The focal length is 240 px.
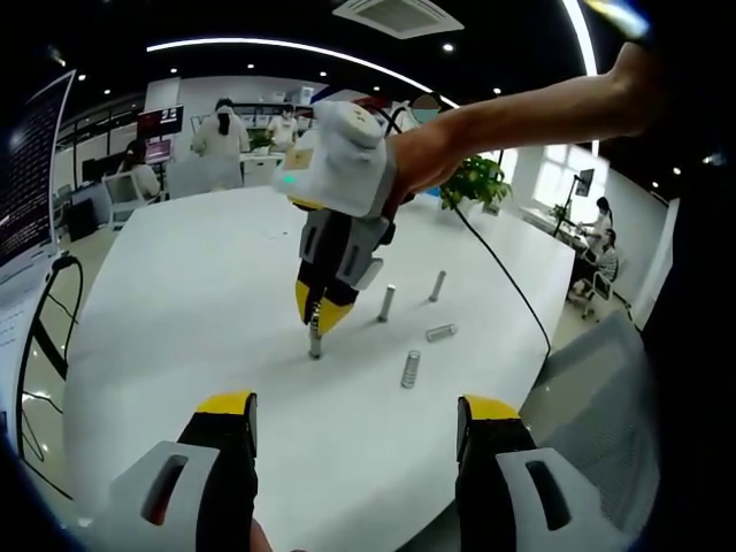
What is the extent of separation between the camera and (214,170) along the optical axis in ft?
3.38

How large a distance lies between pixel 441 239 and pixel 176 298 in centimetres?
69.0

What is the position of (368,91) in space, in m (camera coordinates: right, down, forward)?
(0.173, -5.034, 4.775)

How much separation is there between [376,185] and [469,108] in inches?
5.05

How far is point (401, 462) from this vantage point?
18.2cm

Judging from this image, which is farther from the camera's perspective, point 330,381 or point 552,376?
point 552,376

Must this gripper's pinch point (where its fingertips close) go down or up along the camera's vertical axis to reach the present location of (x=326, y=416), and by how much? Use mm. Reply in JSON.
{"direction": "down", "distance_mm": 71}

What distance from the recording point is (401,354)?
0.993ft

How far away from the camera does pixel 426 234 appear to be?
0.73 m

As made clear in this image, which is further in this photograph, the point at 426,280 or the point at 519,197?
the point at 519,197

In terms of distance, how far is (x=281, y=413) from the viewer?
20.8 centimetres

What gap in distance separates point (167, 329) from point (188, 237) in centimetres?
33.5

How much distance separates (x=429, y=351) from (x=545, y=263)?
0.82 metres

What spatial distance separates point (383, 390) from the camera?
25.3 centimetres

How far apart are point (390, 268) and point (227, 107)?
2.45 metres

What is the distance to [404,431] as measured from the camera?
0.694ft

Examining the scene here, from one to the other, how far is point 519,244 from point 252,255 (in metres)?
1.02

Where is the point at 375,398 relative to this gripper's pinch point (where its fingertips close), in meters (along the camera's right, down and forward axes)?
(0.011, 0.062, 0.127)

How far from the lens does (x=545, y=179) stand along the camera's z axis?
374.1cm

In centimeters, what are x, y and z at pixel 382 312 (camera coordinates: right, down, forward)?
(2.9, 3.6, 34.5)

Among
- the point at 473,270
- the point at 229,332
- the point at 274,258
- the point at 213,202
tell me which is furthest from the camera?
the point at 213,202

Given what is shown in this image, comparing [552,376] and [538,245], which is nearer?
[552,376]

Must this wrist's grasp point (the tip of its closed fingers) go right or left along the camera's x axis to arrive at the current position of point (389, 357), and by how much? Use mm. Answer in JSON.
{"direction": "right", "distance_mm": 31}

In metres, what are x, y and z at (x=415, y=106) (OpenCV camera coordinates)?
(0.379, -1.270, 1.336)

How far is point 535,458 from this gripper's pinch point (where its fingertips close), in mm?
86

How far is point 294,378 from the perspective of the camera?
24.7 centimetres

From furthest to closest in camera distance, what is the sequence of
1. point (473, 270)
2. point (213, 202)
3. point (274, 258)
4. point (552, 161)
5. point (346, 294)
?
1. point (552, 161)
2. point (213, 202)
3. point (473, 270)
4. point (274, 258)
5. point (346, 294)
